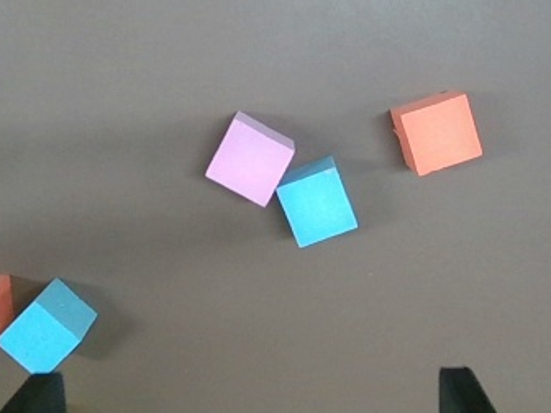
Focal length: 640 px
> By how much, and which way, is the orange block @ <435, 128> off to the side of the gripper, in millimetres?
140 right
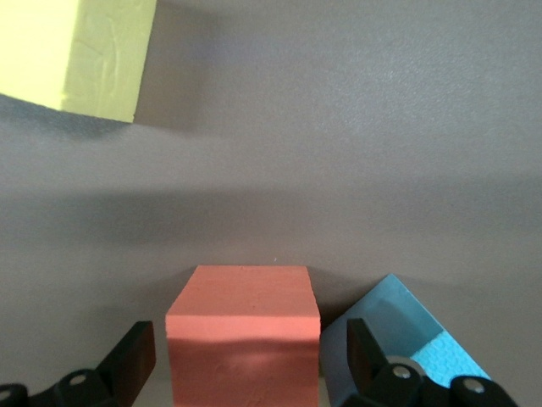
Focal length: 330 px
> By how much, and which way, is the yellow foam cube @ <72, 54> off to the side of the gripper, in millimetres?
60 left
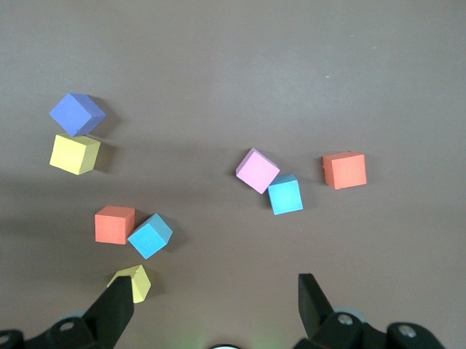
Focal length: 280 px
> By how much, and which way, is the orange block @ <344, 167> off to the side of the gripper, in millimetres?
223 right
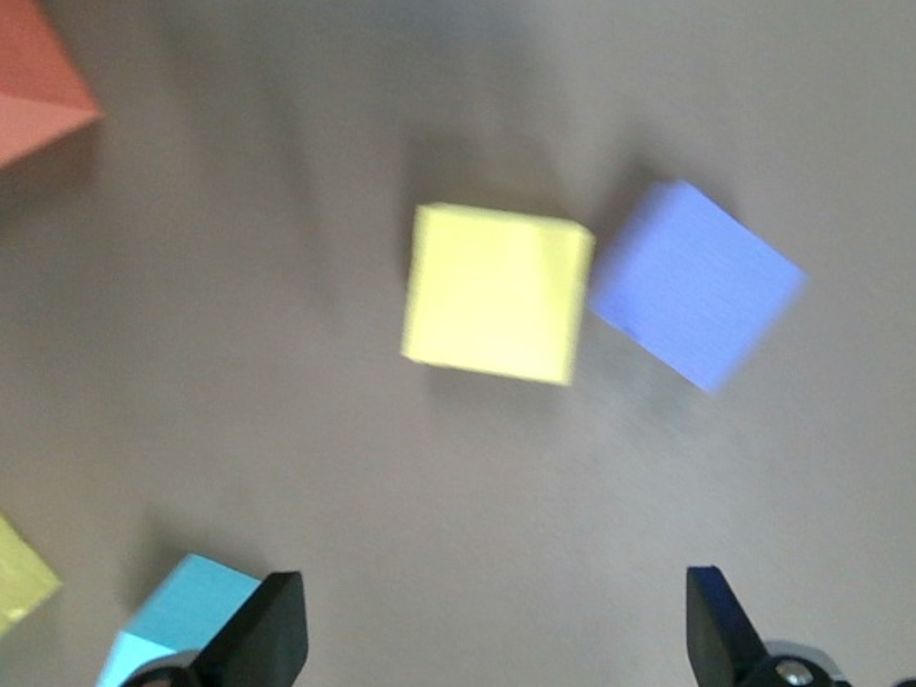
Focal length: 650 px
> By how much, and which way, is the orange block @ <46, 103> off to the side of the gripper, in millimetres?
181 left
